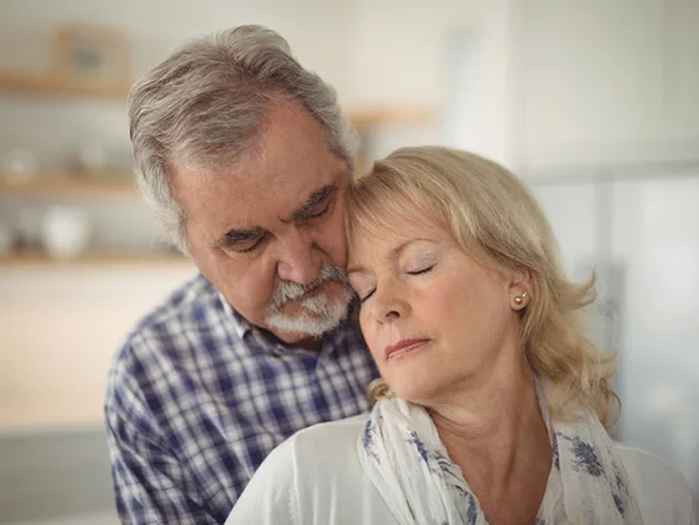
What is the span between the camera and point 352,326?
1.45 m

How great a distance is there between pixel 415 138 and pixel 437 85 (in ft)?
1.11

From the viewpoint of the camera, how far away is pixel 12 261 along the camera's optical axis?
12.6 ft

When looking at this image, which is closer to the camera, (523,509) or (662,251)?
(523,509)

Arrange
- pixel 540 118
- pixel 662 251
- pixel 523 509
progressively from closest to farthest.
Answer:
pixel 523 509 < pixel 662 251 < pixel 540 118

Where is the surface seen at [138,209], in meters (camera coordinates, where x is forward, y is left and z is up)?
(4.34, 1.19, 0.30)

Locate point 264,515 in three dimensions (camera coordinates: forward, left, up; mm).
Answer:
(1063, 118, -350)

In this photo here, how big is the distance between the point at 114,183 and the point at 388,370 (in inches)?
130

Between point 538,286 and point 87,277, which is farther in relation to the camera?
point 87,277

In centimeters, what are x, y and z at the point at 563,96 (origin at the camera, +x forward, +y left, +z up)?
(317, -89, 69)

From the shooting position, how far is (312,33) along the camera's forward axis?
4.76 m

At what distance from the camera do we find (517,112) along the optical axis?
344 cm

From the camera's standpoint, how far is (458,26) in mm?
3964

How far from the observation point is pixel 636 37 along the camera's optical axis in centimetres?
284

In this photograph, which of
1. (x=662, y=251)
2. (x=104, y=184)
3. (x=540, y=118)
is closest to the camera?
(x=662, y=251)

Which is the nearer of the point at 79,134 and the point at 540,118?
the point at 540,118

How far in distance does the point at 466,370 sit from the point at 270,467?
1.03 ft

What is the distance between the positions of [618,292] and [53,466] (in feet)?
8.46

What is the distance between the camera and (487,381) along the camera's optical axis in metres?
1.17

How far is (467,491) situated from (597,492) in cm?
20

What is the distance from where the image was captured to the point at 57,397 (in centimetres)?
410

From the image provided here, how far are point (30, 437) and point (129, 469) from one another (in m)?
2.40

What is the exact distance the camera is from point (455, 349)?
1.10 m
